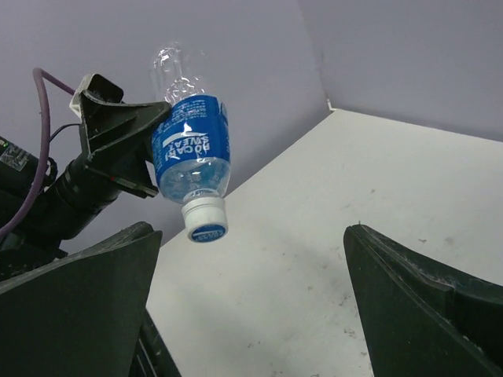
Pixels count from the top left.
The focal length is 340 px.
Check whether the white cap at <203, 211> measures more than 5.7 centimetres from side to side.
No
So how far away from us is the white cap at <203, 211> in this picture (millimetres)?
234
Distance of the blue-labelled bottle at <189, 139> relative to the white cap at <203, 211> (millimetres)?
58
